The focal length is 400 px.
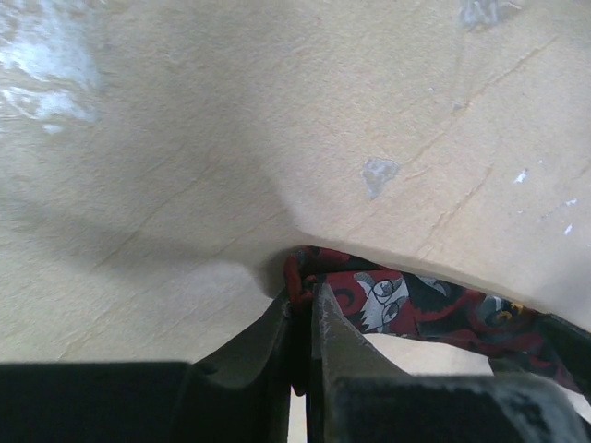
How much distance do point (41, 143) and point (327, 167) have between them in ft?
0.289

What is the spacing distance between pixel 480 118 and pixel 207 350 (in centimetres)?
15.2

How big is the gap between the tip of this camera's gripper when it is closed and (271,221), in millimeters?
30

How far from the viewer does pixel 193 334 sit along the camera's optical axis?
0.165 metres

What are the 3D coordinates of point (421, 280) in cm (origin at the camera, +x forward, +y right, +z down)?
(19.3, 6.3, 2.9)

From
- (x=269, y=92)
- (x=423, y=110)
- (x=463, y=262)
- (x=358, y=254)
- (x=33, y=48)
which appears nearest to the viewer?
(x=33, y=48)

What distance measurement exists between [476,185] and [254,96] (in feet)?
0.375

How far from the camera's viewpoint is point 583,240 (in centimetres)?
23.9

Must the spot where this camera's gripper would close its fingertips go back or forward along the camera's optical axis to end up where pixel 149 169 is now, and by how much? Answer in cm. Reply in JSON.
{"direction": "back", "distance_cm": 2.1}

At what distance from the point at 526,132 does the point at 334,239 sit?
0.339 ft

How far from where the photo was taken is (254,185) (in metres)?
0.141

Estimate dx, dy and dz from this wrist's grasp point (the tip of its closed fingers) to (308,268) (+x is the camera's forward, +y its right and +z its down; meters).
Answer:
(0.016, 0.000, -0.007)

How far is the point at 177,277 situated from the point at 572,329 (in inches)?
8.76

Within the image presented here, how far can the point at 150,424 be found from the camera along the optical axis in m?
0.034

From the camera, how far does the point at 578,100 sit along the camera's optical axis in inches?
6.95

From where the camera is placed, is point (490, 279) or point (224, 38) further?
point (490, 279)

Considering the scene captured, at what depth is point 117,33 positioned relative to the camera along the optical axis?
0.351 ft

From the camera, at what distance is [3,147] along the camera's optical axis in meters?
0.111

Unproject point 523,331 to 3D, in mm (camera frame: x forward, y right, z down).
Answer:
(243, 147, 71)

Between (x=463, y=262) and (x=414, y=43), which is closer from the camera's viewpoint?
(x=414, y=43)

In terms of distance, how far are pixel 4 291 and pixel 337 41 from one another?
5.13 inches

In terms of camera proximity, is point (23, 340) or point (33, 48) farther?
point (23, 340)

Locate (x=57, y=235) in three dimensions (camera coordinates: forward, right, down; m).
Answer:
(0.127, -0.072, 0.004)

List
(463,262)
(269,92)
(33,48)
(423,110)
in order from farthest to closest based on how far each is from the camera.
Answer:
(463,262), (423,110), (269,92), (33,48)

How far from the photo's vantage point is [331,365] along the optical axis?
0.076 metres

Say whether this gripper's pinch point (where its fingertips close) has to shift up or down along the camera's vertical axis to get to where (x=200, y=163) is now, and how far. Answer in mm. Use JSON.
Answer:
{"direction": "up", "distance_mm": 45}

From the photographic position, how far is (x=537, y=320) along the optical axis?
0.789ft
